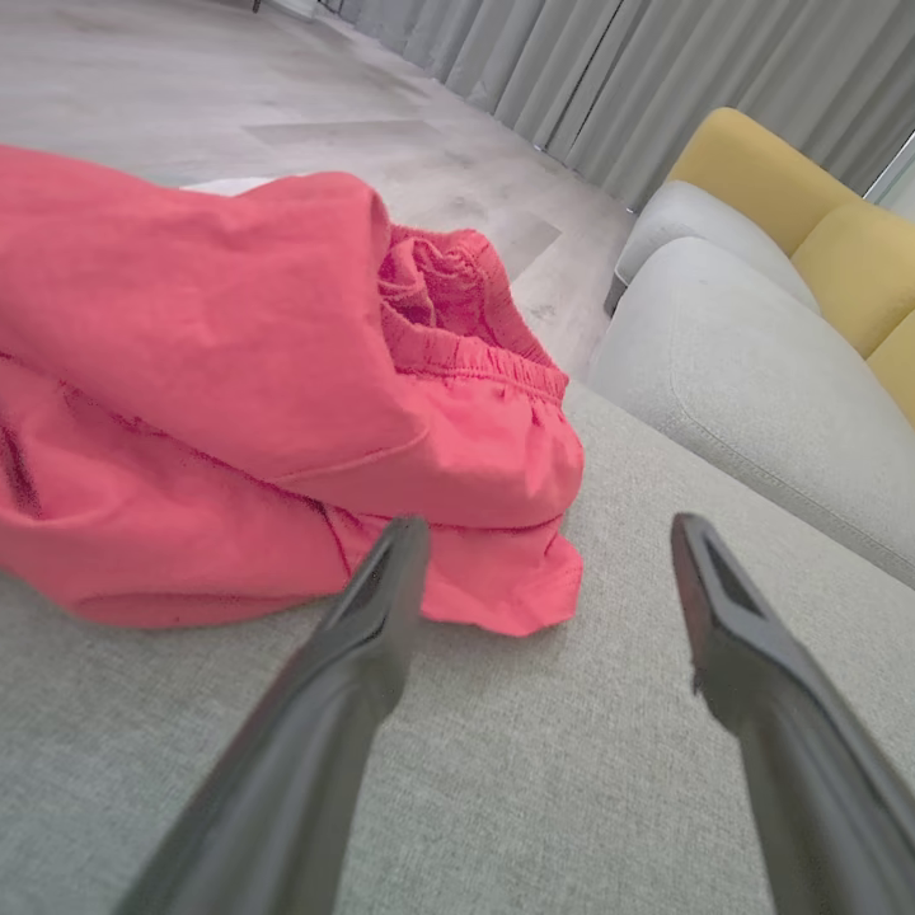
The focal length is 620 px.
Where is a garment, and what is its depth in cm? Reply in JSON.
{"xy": [151, 370], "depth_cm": 15.0}
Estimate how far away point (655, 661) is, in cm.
25.2
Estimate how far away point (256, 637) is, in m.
0.181
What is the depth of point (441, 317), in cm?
26.9
